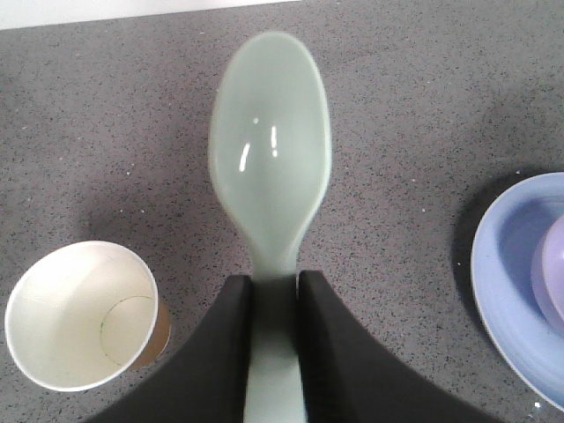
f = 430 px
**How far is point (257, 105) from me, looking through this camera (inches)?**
Maybe 5.0 in.

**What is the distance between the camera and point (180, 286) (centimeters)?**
40.2 cm, roughly.

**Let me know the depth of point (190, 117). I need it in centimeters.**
I'd estimate 47.5 cm.

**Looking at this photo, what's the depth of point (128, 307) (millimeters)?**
It's about 390 mm away.

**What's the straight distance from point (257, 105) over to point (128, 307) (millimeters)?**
I'd say 317 mm.

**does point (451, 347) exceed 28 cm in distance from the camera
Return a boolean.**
True

